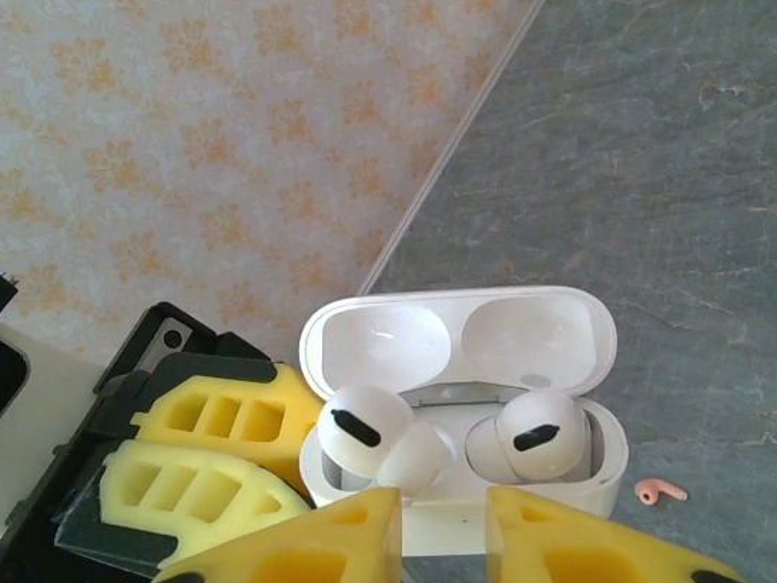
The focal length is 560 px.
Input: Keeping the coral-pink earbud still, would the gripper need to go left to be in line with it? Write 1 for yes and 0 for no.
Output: 0
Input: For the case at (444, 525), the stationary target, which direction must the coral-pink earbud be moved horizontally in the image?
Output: Left
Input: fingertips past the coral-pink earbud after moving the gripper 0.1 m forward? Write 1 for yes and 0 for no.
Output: 0
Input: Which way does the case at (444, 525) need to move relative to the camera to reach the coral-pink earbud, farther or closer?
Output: Farther
